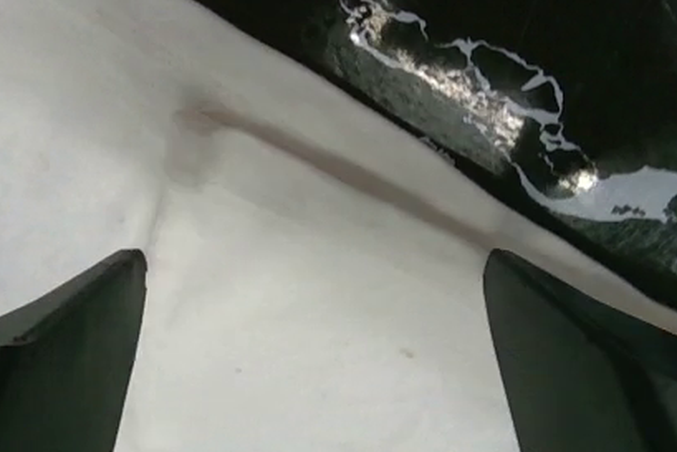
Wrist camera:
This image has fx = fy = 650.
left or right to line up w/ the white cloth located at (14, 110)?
The white cloth located at (14, 110)? left.
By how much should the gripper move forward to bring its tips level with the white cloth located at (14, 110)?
Roughly 4.6 centimeters.
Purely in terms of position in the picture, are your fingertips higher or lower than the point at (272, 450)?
The fingertips are higher in the picture.
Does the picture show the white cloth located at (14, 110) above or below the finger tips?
The white cloth located at (14, 110) appears above the finger tips in the picture.
